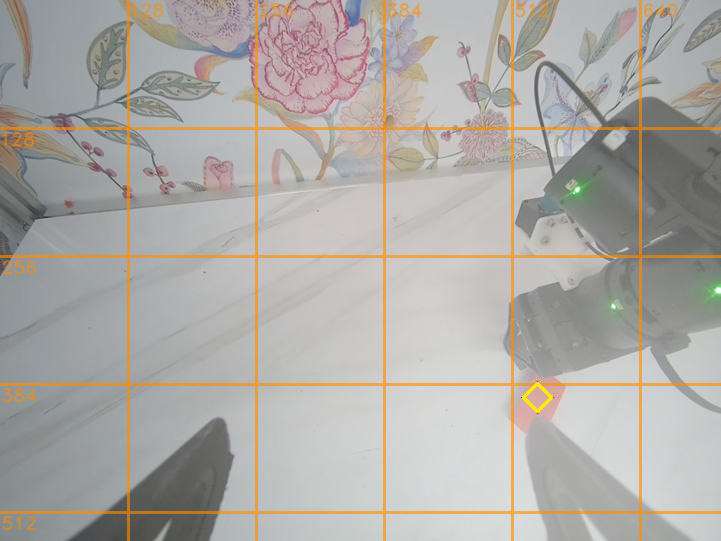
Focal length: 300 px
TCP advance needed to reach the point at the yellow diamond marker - 5.9 inches.
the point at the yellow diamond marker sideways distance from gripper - Right by 6.3 inches.
